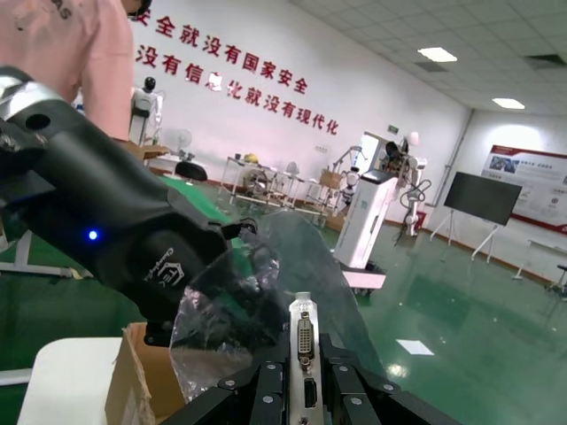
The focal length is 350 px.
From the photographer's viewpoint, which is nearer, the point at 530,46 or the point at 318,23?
the point at 530,46

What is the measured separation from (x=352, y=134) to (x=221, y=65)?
9.391 feet

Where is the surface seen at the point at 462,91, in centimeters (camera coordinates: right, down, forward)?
(369.7, -258.1, 720.4)

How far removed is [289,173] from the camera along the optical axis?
628.0cm

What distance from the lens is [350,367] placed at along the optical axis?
0.409 feet

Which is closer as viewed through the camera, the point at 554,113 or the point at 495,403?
the point at 495,403

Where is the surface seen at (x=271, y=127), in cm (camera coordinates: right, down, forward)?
(-25.8, -164.1, 649.5)

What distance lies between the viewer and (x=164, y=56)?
5589 mm

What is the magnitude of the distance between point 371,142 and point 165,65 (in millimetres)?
4223

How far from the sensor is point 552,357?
131.15 inches

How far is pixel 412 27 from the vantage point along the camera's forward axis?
540.4 cm

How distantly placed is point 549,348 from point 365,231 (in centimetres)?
234.5

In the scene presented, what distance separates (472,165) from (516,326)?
15.388 ft

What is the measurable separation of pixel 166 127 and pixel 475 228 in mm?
6403

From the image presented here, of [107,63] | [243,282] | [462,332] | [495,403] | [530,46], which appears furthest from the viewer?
[530,46]

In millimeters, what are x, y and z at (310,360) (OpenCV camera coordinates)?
(10, 59, 140)

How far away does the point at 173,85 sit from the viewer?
575.2 cm

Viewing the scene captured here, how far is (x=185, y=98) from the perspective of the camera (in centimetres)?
586.5

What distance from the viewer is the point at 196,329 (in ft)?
0.587

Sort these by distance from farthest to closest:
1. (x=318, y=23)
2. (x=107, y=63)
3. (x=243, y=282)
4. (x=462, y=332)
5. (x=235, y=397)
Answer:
(x=318, y=23) > (x=462, y=332) > (x=107, y=63) > (x=243, y=282) > (x=235, y=397)

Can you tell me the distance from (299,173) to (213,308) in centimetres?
679.7

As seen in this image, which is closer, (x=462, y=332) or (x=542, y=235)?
(x=462, y=332)

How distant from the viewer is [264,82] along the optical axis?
20.508 feet
